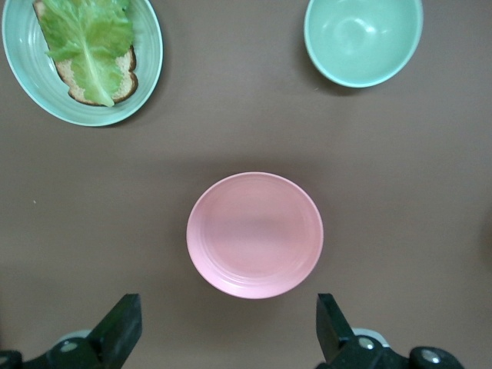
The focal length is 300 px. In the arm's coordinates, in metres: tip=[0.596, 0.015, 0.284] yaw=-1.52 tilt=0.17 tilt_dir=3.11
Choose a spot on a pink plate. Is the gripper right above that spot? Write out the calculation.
Pink plate: at (255, 230)
Going straight down, the gripper lands at: (243, 183)
Gap right in the image ≈ 0.016 m
Gap up in the image ≈ -0.077 m
Image right, in the arm's axes = (cos(yaw), sin(yaw)) = (cos(-1.52), sin(-1.52)) = (0.051, -0.999)
Image up, in the arm's axes = (-sin(yaw), cos(yaw)) = (0.999, 0.051)
Move = gap right × image right + gap up × image up = 0.016 × (0.051, -0.999) + (-0.077) × (0.999, 0.051) = (-0.076, -0.020) m
Target = tip + move = (0.596, 0.015) + (-0.076, -0.020) = (0.520, -0.005) m
Length of the move = √((-0.076)² + (-0.020)²) = 0.079 m
Lined up (within 0.02 m)? 0.079 ≥ 0.02, so no
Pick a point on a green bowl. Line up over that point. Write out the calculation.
Green bowl: at (361, 41)
Going straight down, the gripper lands at: (243, 183)
Gap right in the image ≈ 0.158 m
Gap up in the image ≈ 0.185 m
Image right, in the arm's axes = (cos(yaw), sin(yaw)) = (cos(-1.52), sin(-1.52)) = (0.051, -0.999)
Image up, in the arm's axes = (-sin(yaw), cos(yaw)) = (0.999, 0.051)
Move = gap right × image right + gap up × image up = 0.158 × (0.051, -0.999) + 0.185 × (0.999, 0.051) = (0.193, -0.148) m
Target = tip + move = (0.596, 0.015) + (0.193, -0.148) = (0.789, -0.133) m
Length of the move = √(0.193² + (-0.148)²) = 0.243 m
Lined up before the move (within 0.02 m)? 0.243 ≥ 0.02, so no
